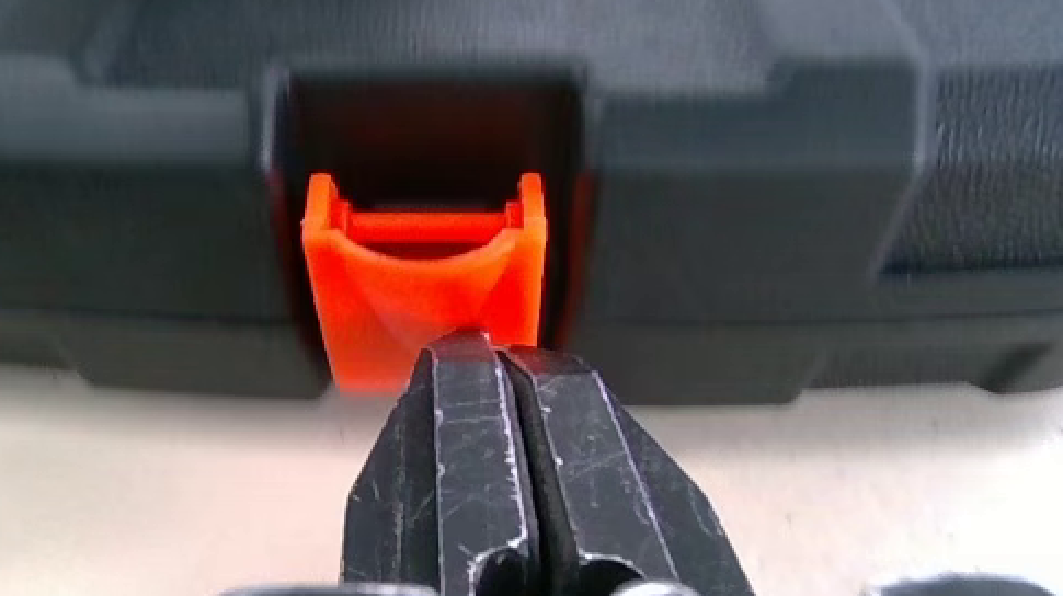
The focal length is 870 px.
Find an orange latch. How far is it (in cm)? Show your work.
Location: (421, 277)
Opposite edges: (312, 283), (542, 283)
Apparent span = 542 - 312 = 230 px
Actual span: about 2.7 cm
Distance from the camera = focal length * actual span / apparent span = 870 * 2.7 / 230 = 10.2 cm
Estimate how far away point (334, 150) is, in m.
0.104
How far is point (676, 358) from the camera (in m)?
0.118
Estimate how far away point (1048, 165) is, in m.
0.095
